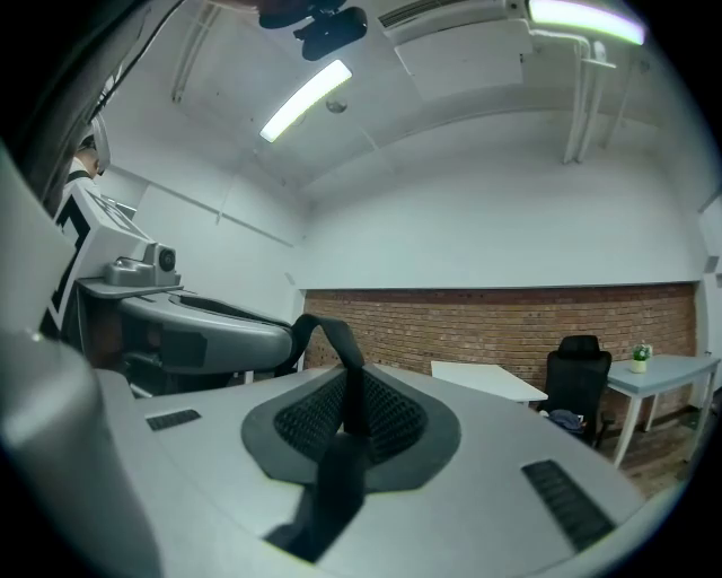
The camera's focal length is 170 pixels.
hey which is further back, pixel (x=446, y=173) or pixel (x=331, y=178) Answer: pixel (x=331, y=178)
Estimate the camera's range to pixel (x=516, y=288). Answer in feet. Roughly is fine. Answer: 4
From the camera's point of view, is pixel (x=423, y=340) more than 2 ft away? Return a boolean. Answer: True
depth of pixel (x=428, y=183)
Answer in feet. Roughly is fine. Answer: 6
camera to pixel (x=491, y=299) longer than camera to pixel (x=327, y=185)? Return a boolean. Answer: False
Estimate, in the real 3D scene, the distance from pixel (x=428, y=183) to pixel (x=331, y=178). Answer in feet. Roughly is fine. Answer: 5
